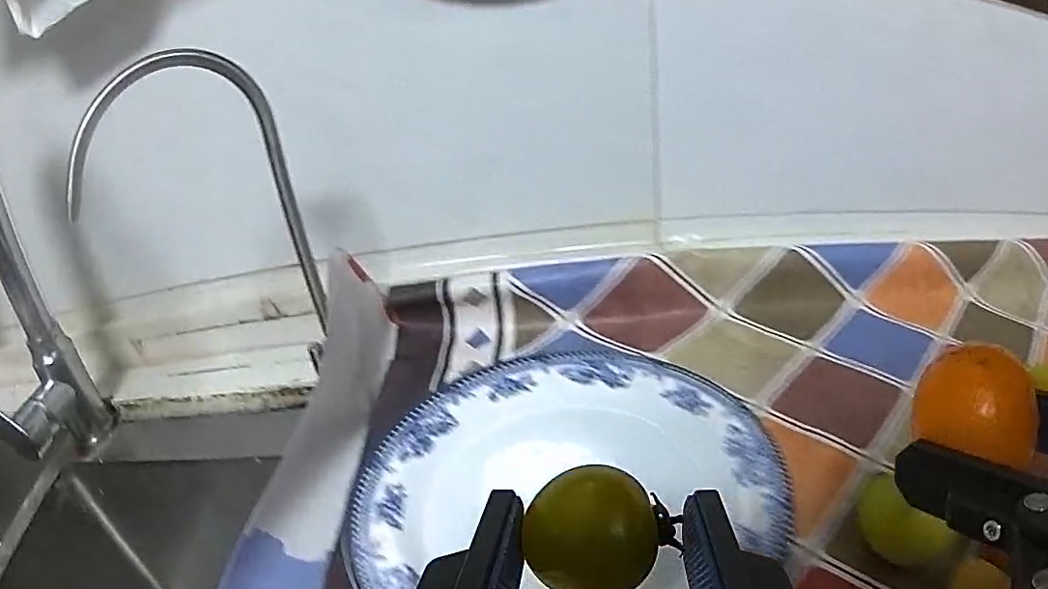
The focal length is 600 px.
> In a coordinate system for this image where y increases upward, would the orange @ (976,400) get a lower y value than the small green citrus fruit @ (590,544)?
no
> If the camera image were flipped horizontally, on which side of the small green citrus fruit @ (590,544) would the orange @ (976,400) appear, left or right?
left
> Of left or right, which half of the picture contains the part of the blue-and-white plate @ (706,414)?
right
> Using the usual image convention with the origin at the top-left corner, which has a greater row index: the small green citrus fruit @ (590,544) or the orange @ (976,400)?
the small green citrus fruit
> If the robot exchanged the positions of the small green citrus fruit @ (590,544) and the orange @ (976,400), would the orange @ (976,400) appear on the right or left of the small green citrus fruit @ (590,544)?
left
